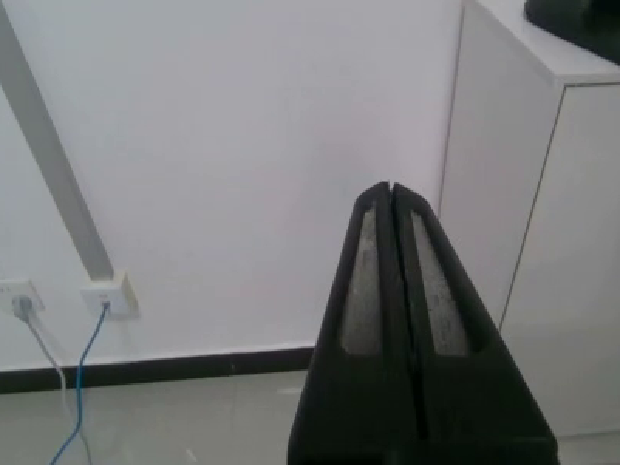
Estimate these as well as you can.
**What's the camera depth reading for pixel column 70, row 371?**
0.842 metres

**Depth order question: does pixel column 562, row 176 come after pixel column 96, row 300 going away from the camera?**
No

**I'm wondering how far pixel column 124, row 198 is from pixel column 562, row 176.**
0.506 metres

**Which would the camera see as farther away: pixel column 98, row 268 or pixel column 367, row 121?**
Pixel column 98, row 268

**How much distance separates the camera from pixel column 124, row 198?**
0.649 metres

